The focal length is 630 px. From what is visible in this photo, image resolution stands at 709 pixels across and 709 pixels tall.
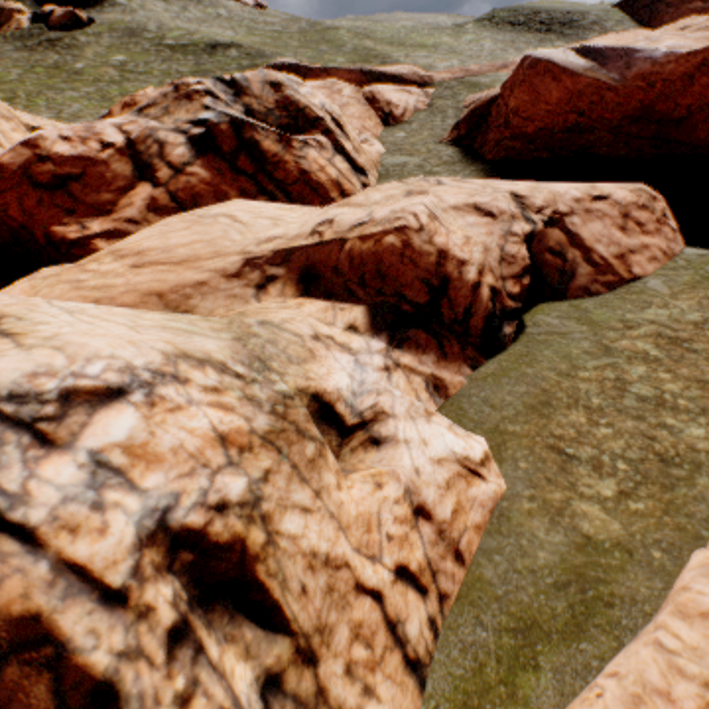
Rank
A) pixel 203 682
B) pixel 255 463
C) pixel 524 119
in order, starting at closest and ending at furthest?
1. pixel 203 682
2. pixel 255 463
3. pixel 524 119

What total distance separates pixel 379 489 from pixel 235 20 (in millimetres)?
70540

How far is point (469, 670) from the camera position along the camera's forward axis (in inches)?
423

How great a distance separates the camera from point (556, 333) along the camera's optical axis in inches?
703

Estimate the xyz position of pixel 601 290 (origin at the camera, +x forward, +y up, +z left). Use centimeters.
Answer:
(2007, 216, -828)

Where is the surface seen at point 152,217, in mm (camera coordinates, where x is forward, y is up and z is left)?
(23301, 5065, 7094)

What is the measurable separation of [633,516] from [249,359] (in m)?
8.10

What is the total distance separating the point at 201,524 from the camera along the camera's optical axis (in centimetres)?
833

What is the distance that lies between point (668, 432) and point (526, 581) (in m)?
5.38

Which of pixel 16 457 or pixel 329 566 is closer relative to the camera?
pixel 16 457

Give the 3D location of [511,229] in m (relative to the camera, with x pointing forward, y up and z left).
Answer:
(18.89, 3.94, -4.92)

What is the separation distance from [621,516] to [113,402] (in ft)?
31.5

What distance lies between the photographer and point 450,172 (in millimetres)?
31120

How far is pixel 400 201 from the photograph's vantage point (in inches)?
751

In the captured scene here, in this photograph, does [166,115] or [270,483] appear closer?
[270,483]

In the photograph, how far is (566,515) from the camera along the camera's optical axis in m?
12.8

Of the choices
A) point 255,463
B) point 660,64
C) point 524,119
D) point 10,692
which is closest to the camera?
point 10,692

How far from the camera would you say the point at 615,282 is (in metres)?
20.3

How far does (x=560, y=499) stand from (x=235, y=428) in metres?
7.10

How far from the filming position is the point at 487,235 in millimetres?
18060

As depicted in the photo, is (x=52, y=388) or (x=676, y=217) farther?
(x=676, y=217)

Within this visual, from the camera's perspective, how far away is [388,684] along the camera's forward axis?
1012 cm

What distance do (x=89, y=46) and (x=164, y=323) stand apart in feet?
190
